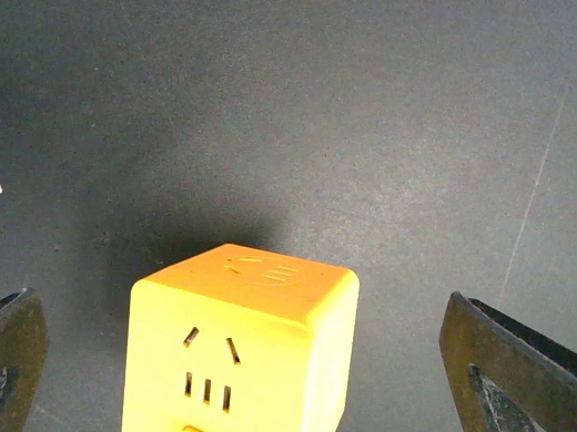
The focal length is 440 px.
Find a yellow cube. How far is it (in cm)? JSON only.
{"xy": [242, 332], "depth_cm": 11.8}
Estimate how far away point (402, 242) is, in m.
0.208
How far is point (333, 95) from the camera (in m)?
0.191
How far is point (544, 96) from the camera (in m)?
0.221
